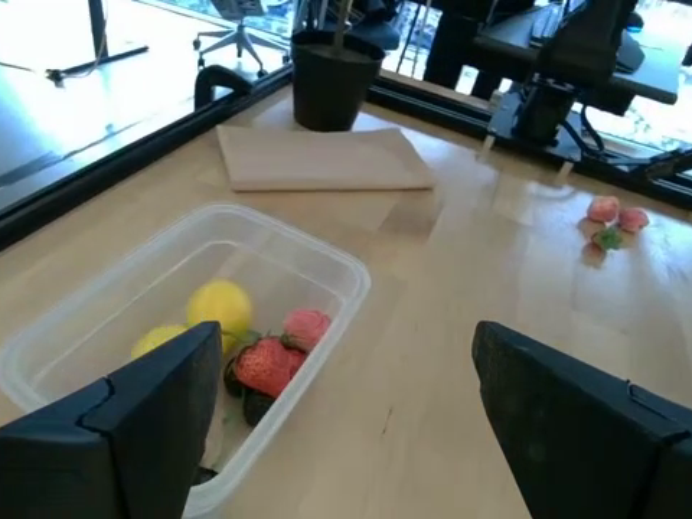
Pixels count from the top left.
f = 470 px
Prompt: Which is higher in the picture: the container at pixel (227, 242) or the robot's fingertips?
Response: The container at pixel (227, 242).

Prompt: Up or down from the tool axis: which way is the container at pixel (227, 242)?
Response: Down.

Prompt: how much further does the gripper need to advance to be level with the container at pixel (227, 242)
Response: 199 mm.

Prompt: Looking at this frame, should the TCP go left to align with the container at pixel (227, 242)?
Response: Yes.

